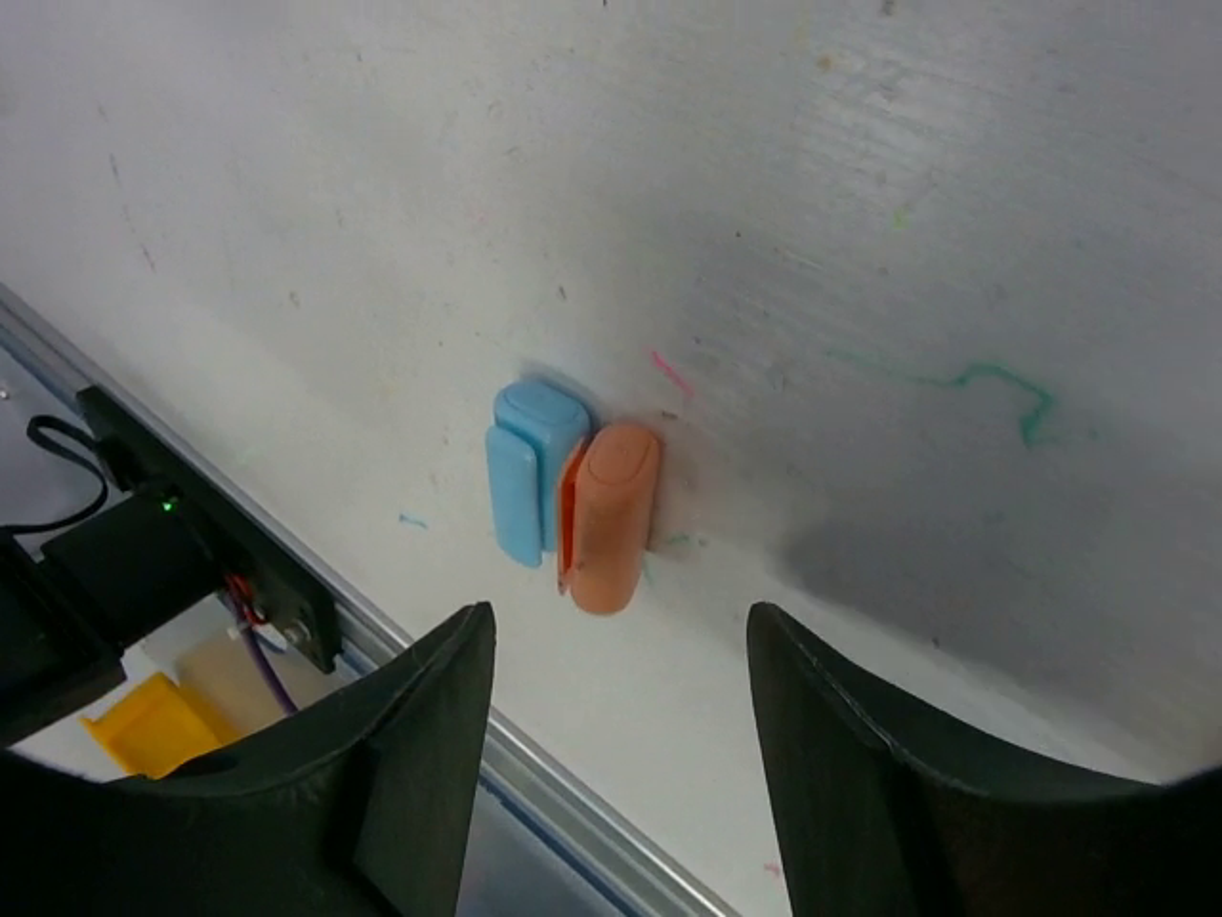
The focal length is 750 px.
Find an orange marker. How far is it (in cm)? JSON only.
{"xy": [608, 478], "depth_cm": 14.9}
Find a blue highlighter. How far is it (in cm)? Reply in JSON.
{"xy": [541, 421], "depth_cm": 16.2}
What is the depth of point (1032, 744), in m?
0.14
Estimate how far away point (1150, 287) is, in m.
0.09
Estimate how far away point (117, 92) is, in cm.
22.7
